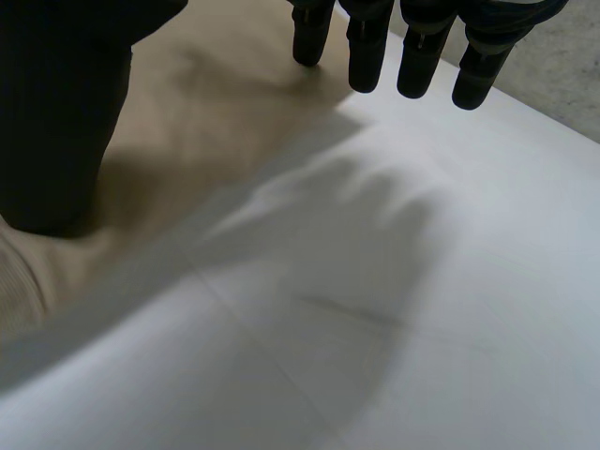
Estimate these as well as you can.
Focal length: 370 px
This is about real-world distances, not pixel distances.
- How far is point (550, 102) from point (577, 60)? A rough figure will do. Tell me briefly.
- About 0.05 meters, straight-line.
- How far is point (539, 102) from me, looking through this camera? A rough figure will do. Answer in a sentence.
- I'd say 0.50 meters.
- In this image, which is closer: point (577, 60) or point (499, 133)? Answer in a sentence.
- Point (499, 133) sits closer.
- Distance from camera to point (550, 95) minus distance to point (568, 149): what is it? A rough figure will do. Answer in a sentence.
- It's 0.09 meters farther away.
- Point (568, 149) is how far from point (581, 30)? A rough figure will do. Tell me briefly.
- About 0.17 meters.
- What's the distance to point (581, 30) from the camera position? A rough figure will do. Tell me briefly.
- 0.45 meters, roughly.
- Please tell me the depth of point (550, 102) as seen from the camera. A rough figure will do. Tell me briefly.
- Maybe 0.49 meters.
